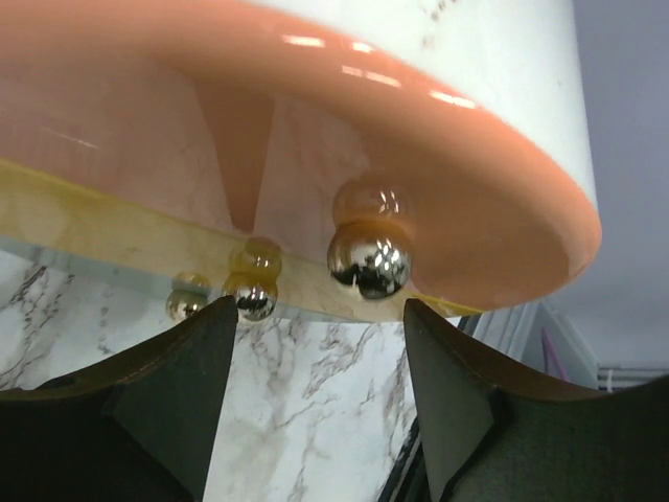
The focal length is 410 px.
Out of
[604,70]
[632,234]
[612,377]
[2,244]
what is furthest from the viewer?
[612,377]

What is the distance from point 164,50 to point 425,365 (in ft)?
0.309

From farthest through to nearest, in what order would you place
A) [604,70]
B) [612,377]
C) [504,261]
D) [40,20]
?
1. [612,377]
2. [604,70]
3. [504,261]
4. [40,20]

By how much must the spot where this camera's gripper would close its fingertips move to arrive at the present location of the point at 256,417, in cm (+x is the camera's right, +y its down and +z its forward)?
(-5.3, 9.9, 14.9)

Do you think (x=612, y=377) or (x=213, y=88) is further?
(x=612, y=377)

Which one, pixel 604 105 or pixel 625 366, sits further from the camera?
pixel 625 366

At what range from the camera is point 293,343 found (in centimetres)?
32.8

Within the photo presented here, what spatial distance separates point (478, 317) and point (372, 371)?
0.182 metres

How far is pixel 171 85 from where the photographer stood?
0.227 ft

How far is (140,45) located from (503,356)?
0.305ft

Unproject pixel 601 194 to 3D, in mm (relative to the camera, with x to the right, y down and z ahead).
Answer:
(304, -72, 468)

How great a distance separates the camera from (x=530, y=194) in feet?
0.289

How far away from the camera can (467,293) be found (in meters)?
0.141

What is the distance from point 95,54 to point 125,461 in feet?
0.229

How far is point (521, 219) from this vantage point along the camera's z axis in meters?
0.095

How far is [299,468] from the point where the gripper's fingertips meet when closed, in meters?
0.217

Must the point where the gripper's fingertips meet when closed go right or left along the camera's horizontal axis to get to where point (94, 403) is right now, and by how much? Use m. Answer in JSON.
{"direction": "left", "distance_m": 0.031}

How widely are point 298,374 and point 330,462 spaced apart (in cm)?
7.6

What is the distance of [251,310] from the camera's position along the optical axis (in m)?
0.149

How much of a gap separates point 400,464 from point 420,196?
0.347 metres

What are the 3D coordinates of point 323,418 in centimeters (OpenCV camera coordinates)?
(-1.2, 13.2, 33.2)

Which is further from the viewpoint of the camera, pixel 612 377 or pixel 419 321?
pixel 612 377

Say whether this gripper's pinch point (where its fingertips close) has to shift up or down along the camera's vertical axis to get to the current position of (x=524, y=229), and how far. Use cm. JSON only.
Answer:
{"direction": "up", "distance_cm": 2.5}

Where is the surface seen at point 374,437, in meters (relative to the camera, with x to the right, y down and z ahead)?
(0.032, 0.160, 0.359)

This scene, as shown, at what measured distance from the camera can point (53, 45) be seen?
0.214 ft

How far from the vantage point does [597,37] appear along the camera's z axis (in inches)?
14.64

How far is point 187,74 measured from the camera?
0.067 meters
